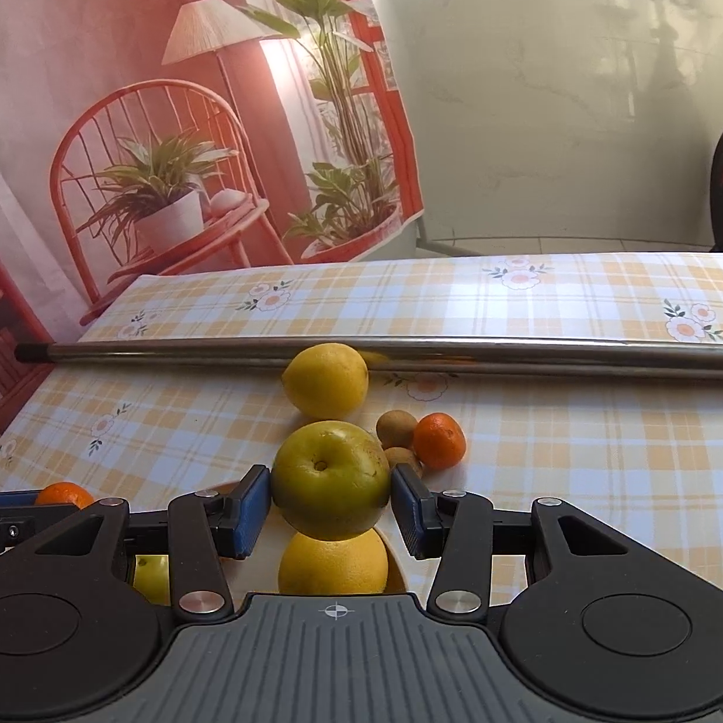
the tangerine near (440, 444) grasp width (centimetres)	3.2
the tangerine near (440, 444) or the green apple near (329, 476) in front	green apple
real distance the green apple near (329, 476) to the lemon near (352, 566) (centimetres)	8.5
